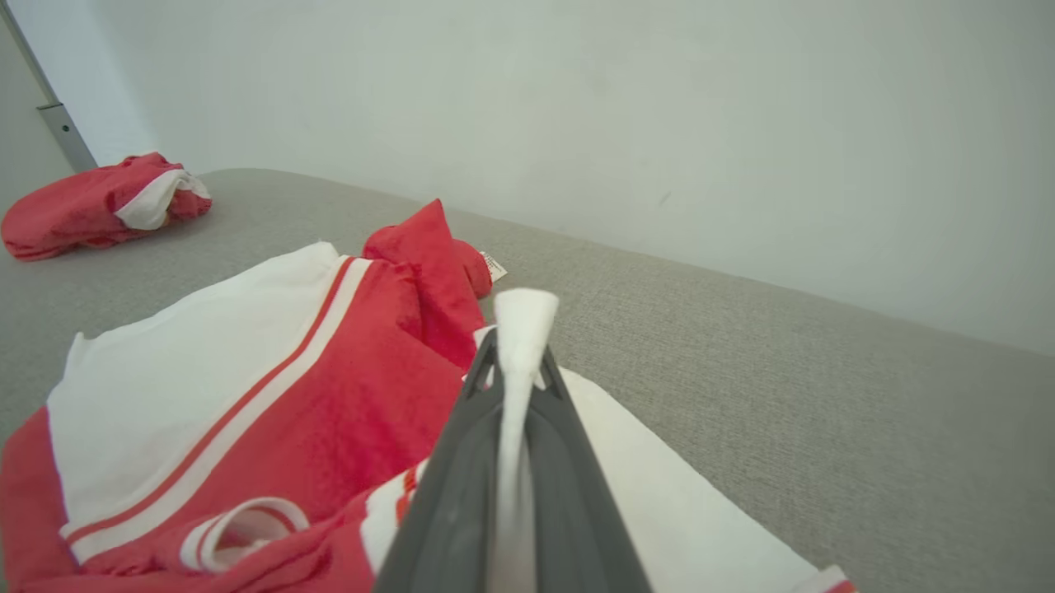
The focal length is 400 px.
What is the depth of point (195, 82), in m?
0.70
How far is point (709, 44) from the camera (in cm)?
37.5
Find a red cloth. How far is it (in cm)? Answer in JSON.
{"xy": [349, 427], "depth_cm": 16.5}
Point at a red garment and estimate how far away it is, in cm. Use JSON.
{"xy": [86, 211], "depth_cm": 28.9}
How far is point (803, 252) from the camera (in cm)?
43.1
